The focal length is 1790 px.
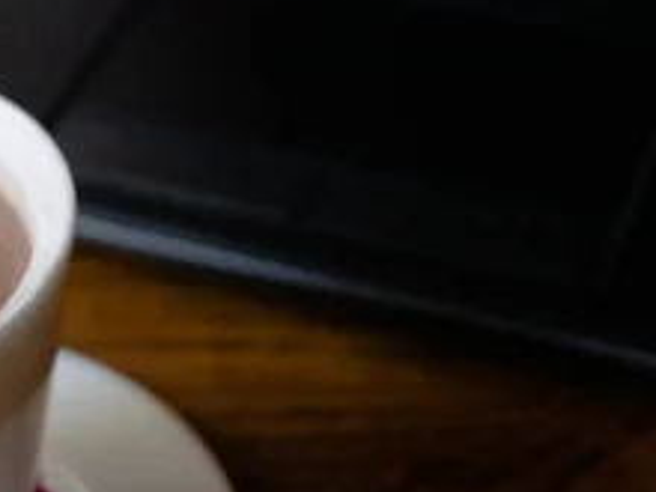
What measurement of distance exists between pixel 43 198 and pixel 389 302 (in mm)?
116

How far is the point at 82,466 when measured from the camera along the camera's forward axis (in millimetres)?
404

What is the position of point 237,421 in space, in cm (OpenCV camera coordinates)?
(-2, 4, 43)

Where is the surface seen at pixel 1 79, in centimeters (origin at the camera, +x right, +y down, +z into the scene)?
(-9, -5, 49)

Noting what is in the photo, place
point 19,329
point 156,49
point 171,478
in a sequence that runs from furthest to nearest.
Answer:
point 156,49 → point 171,478 → point 19,329

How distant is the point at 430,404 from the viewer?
0.44 meters

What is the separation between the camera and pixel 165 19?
20.2 inches

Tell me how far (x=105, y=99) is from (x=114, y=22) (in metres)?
0.04

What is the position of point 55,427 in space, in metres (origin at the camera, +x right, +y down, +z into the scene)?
(-0.06, 0.04, 0.41)

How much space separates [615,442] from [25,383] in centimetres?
16

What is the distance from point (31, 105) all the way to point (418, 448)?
14 centimetres

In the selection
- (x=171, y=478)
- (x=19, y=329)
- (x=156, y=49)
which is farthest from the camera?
(x=156, y=49)

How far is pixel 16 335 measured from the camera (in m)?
0.31

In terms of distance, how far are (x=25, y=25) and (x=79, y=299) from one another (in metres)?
0.09

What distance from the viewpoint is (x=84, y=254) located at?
0.47 m

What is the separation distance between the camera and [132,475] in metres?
0.40

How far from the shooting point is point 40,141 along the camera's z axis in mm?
352

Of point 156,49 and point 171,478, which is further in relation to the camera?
point 156,49

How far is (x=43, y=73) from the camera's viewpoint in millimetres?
491

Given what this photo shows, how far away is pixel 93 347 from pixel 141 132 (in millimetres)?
60

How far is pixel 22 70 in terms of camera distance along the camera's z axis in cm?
49
